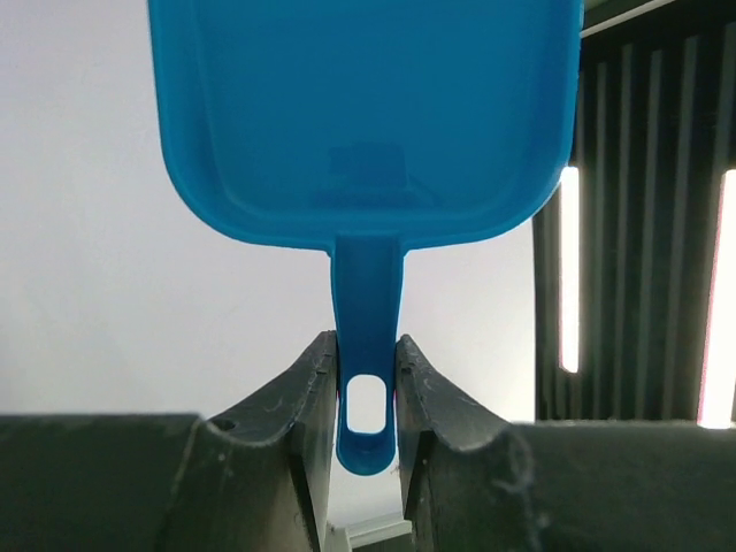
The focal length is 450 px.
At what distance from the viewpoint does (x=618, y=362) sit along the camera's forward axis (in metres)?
2.15

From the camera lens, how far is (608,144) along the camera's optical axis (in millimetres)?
1991

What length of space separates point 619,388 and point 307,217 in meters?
2.43

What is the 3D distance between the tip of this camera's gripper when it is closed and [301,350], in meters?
0.65

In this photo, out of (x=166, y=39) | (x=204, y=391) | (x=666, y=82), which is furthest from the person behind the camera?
(x=666, y=82)

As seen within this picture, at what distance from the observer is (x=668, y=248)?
182.1cm

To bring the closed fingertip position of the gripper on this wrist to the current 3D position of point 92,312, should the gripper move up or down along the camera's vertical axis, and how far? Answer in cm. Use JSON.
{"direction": "down", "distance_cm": 3.0}

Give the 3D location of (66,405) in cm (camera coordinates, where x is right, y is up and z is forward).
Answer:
(-48.8, -20.2, 71.4)

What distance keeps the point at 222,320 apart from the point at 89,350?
20.9cm

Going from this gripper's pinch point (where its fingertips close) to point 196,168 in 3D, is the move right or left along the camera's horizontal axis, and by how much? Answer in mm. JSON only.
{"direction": "left", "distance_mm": 51}

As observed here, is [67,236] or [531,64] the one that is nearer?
[531,64]

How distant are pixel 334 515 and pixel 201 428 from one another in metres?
0.90

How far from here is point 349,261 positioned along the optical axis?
5.31 inches

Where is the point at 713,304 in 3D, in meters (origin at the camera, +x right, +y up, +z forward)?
(1.225, -0.085, 1.579)

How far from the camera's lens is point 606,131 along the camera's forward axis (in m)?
1.99

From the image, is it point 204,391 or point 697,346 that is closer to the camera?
point 204,391

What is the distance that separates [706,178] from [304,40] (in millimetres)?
1976

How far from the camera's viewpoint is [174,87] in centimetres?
13.0

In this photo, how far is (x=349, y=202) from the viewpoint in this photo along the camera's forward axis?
0.15 meters

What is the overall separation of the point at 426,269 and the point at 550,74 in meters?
0.63

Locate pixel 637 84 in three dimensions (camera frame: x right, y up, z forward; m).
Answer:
(1.100, 0.803, 1.820)

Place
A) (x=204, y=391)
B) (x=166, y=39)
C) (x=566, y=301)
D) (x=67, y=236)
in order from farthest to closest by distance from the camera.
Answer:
(x=566, y=301), (x=204, y=391), (x=67, y=236), (x=166, y=39)

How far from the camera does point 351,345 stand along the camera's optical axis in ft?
0.45

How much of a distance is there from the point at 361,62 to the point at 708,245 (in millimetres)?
1998

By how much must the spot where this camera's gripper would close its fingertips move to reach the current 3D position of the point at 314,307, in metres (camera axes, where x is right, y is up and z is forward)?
(-0.091, -0.027, 0.612)

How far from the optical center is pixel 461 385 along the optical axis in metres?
0.84
